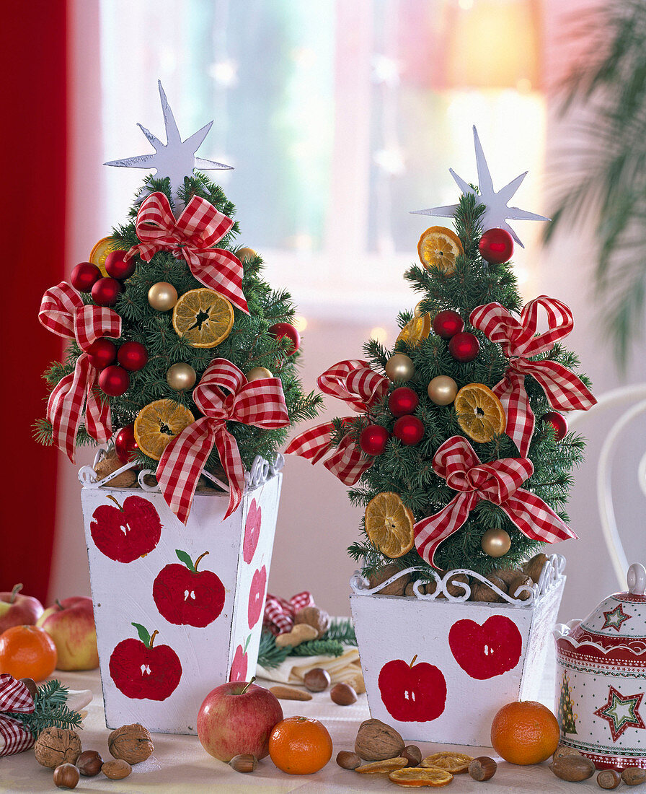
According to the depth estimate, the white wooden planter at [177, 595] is 1.29m from the camera.
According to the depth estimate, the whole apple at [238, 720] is 1.18m from the camera.
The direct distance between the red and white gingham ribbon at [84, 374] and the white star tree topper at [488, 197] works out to 0.41m.
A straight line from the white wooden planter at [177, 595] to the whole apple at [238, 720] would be 0.16m long.
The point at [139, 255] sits 1.30m from the camera.
